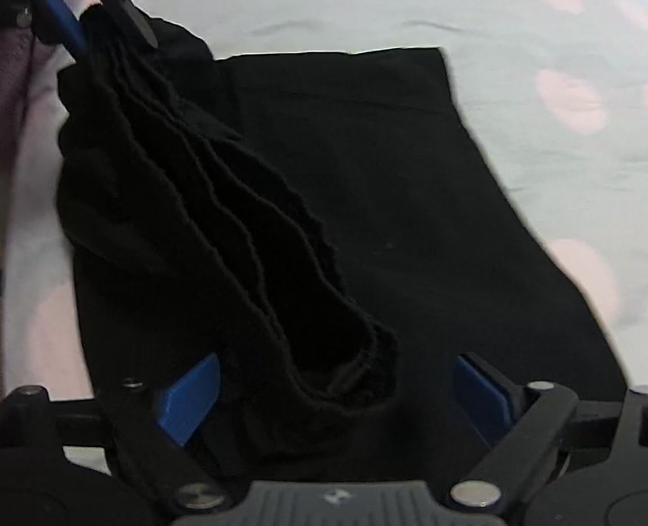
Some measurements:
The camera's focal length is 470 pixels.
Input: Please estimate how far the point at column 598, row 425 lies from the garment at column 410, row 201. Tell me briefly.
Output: They're about 7.7 inches apart.
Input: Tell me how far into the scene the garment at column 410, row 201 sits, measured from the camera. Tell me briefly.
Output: About 10.1 inches.
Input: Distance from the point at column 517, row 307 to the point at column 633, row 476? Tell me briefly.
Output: Around 7.4 inches.
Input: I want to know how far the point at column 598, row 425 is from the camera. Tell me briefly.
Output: It's about 2.8 inches away.
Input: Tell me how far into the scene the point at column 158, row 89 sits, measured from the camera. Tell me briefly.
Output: It's 6.7 inches away.
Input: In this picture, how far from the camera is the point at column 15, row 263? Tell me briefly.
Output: Its depth is about 9.5 inches.
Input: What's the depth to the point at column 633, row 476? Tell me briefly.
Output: About 2.0 inches.
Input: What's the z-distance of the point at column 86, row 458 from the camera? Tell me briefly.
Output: 7.2 inches, roughly.
